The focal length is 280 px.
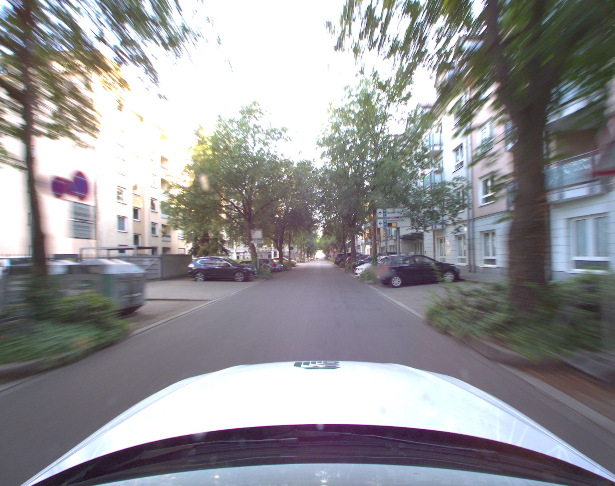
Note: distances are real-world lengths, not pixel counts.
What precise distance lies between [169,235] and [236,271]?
21.6 m

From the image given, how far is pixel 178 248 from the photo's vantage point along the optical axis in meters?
37.5

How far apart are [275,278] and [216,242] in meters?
14.7

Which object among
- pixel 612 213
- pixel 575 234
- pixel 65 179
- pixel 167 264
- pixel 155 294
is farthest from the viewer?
pixel 167 264

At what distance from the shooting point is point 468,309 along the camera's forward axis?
5.03m

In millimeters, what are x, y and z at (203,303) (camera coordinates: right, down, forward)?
(-3856, 2216, 10209)

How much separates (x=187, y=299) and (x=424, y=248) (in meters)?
20.1

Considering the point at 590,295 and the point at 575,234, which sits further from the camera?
the point at 575,234

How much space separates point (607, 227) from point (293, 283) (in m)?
13.3

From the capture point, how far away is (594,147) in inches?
117

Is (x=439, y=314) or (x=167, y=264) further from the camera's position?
(x=167, y=264)

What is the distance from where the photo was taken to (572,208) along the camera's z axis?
32.6ft

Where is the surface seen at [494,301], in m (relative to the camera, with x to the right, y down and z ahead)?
(3.35, 1.03, 4.84)

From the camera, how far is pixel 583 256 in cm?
968

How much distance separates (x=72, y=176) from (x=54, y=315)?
2534 mm

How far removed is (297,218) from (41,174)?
2563 centimetres

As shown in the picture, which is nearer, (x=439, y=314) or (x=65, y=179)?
(x=65, y=179)

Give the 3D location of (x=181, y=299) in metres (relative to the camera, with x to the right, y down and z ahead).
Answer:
(-5.04, 2.25, 11.02)

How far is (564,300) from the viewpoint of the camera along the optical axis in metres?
4.23

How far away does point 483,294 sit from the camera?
217 inches

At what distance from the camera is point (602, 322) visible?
376cm

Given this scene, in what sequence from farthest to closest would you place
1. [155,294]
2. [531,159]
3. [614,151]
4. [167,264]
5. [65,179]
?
[167,264]
[155,294]
[65,179]
[531,159]
[614,151]

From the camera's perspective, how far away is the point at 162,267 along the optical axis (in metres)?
19.0
